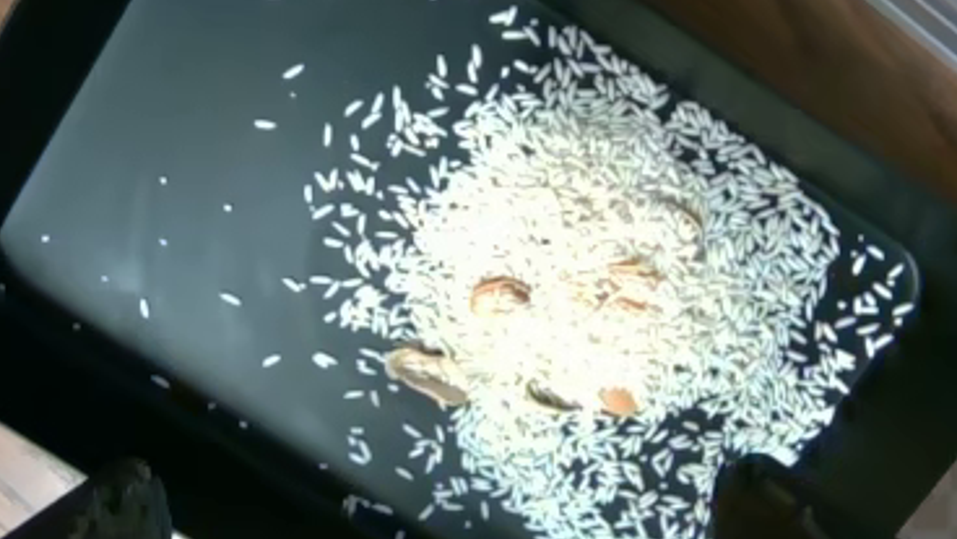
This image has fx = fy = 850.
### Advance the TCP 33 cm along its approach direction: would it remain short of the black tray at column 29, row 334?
no

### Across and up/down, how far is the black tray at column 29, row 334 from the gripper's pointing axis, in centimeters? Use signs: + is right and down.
(-12.6, 8.0)

